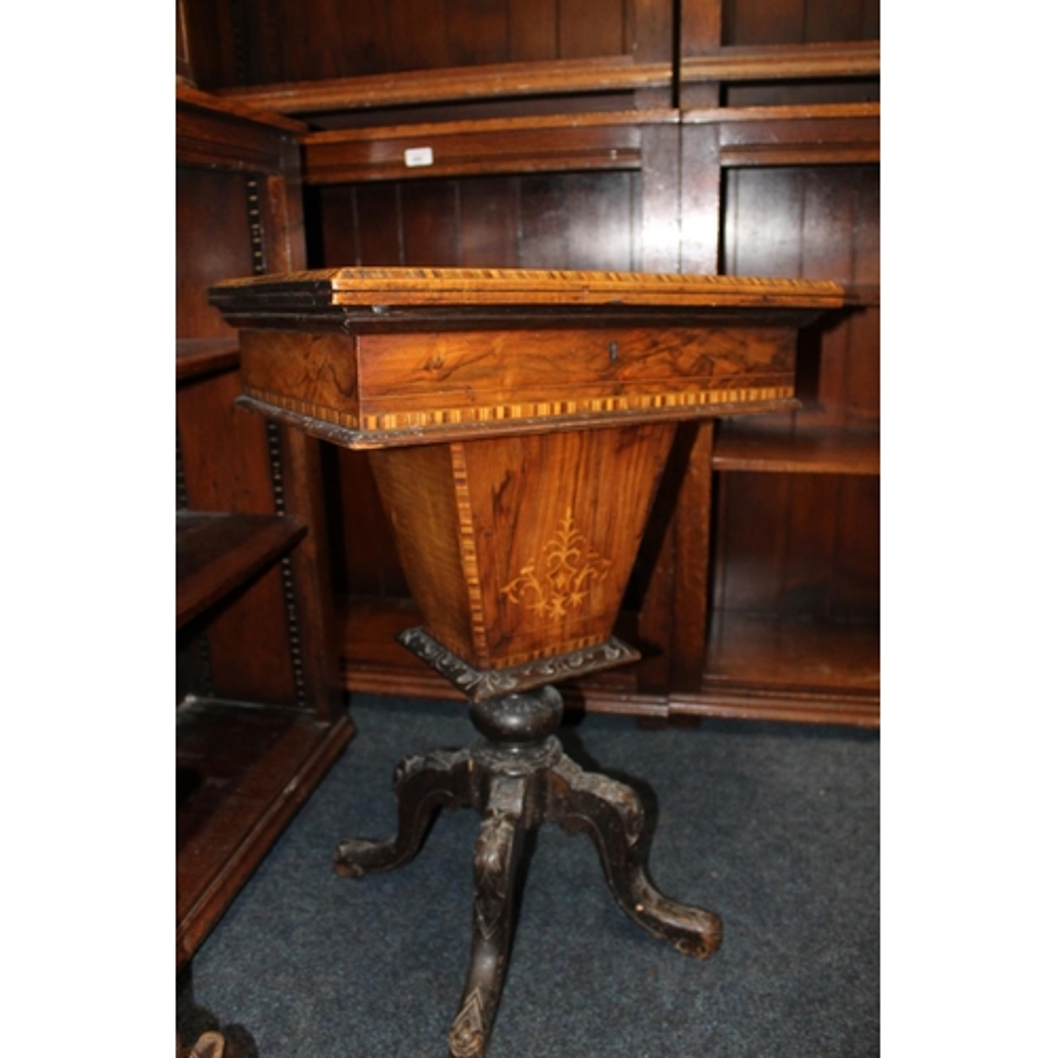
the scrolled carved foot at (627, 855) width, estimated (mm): 57
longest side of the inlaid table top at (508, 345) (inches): 21
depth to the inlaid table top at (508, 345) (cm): 125
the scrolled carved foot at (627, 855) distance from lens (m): 1.53
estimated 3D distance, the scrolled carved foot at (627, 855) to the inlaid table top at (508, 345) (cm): 59
